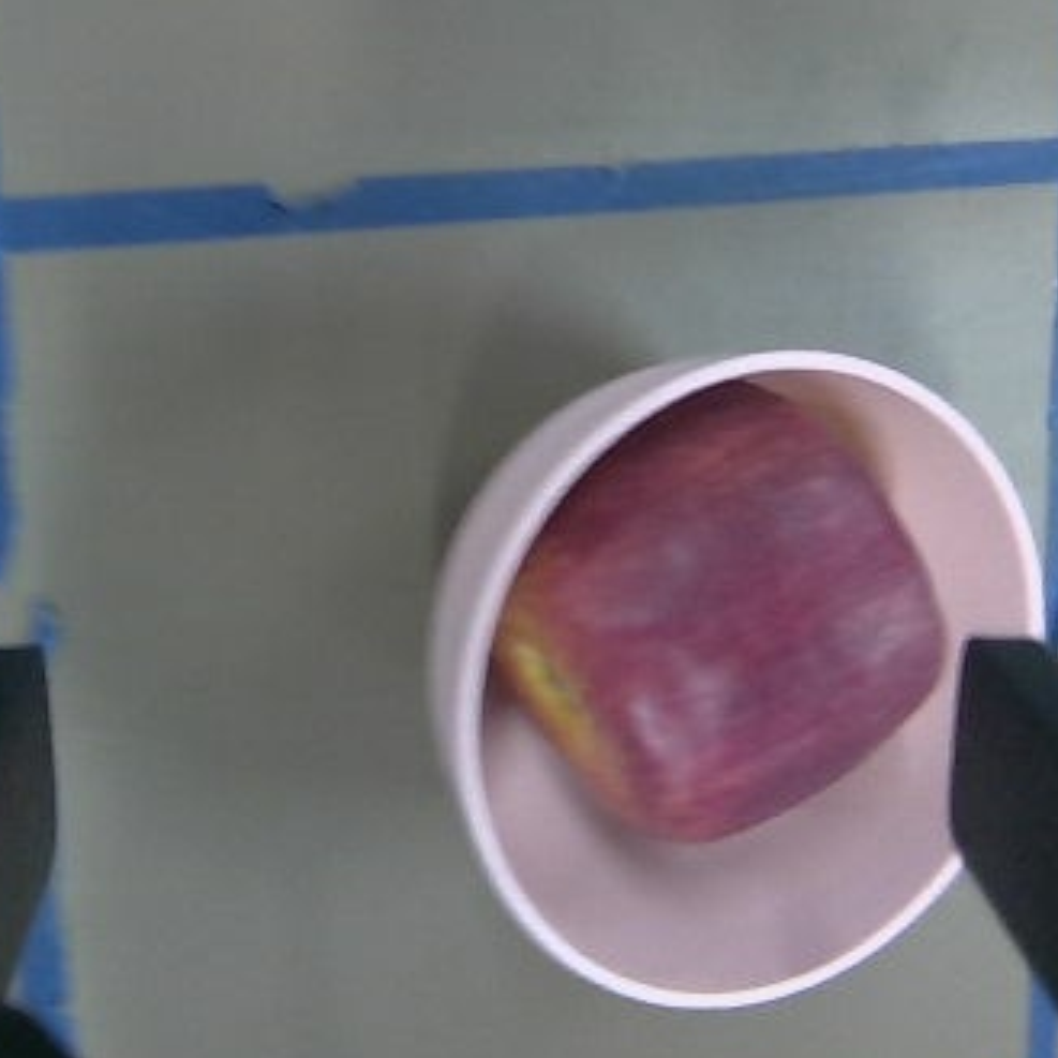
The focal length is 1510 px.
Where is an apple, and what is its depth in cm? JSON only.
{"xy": [718, 641], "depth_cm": 24.7}
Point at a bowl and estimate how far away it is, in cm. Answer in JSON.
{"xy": [760, 914], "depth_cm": 29.0}
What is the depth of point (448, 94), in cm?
28.8
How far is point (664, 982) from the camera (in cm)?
26.8
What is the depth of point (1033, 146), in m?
0.34
